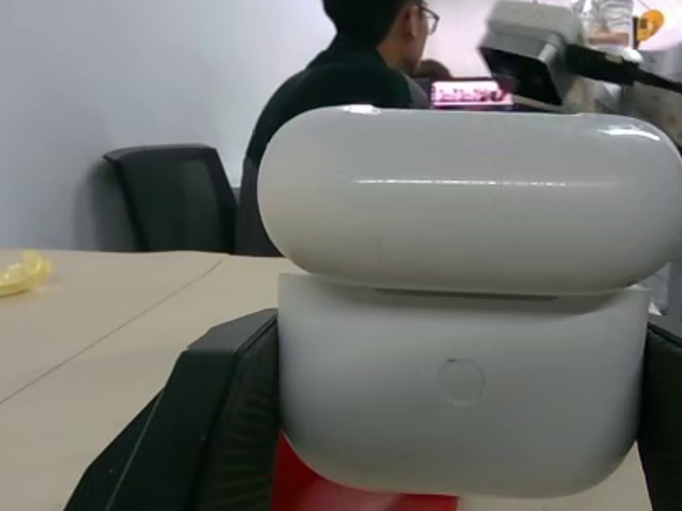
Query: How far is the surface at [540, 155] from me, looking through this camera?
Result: about 0.079 metres
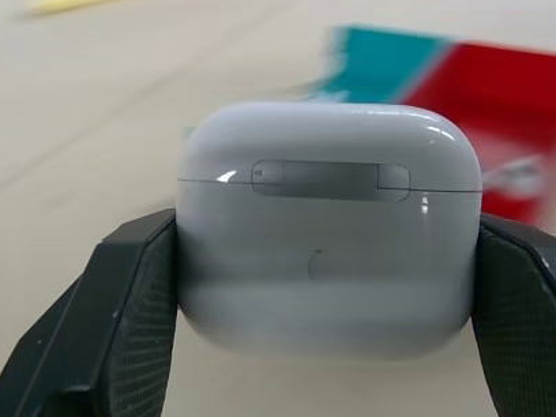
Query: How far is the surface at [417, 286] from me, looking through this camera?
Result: about 0.086 metres
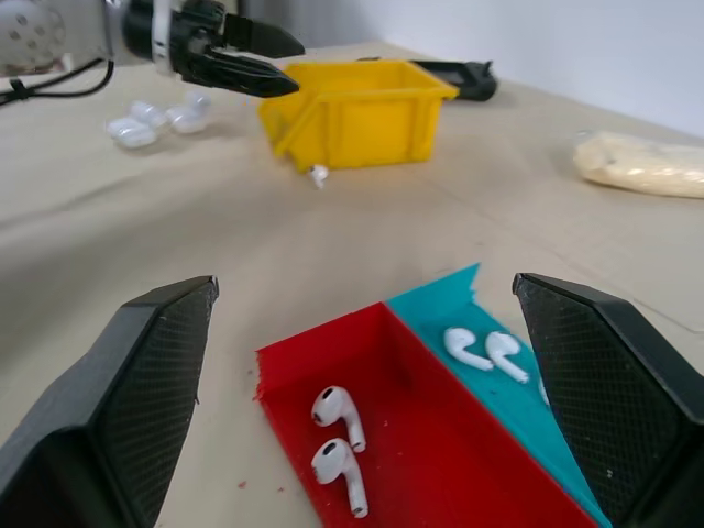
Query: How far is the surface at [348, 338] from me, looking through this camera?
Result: about 0.233 metres
